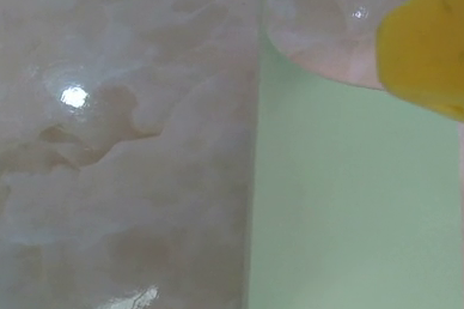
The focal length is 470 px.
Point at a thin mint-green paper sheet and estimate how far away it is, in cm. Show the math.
Location: (355, 291)
Opposite edges: (250, 262), (461, 268)
Span in the image = √((461 − 250)² + (268 − 262)²) = 211 px
Real span ≈ 9.1 cm
Distance = focal length × real span ÷ span in the image = 470 × 9.1 ÷ 211 = 20.3 cm
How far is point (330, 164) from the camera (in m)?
0.197
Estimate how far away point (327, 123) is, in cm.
19.9
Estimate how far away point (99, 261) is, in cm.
18.2
